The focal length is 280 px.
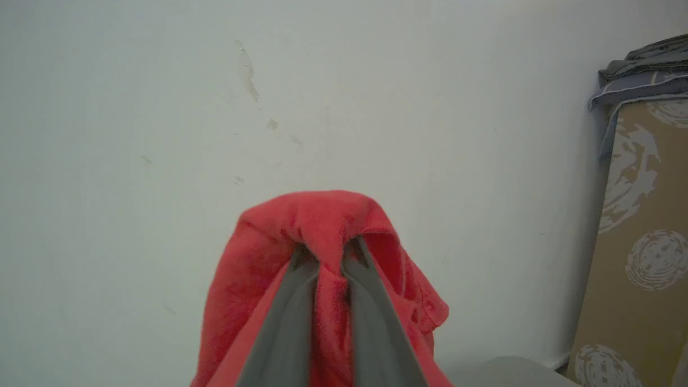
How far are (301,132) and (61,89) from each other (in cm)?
30.9

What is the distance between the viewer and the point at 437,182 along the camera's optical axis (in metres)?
0.556

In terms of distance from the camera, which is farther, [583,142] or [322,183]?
[583,142]

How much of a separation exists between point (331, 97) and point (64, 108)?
1.164ft

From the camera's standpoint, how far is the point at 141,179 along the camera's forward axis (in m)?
0.371

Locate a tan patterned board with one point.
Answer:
(649, 245)

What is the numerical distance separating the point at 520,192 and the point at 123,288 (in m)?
0.775

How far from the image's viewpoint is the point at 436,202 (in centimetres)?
56.4

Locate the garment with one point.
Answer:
(246, 284)

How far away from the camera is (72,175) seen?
34.1 cm

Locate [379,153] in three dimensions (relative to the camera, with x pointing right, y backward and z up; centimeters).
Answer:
(6.2, -49.5, 7.2)

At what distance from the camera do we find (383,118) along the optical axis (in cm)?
48.6

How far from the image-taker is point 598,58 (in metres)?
0.656

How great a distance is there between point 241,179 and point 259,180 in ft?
0.087

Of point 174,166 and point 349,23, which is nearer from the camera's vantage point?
point 174,166

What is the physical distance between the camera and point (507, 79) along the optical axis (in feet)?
1.857

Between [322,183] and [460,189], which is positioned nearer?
[322,183]

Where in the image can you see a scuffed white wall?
[150,105]

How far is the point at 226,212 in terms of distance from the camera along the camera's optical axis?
419 millimetres

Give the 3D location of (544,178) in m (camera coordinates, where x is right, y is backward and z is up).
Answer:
(0.481, -0.660, 0.036)
